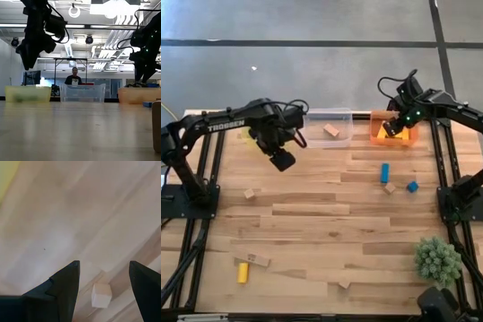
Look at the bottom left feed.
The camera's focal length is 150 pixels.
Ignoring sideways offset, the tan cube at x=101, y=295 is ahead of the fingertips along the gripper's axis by 0.101 metres.
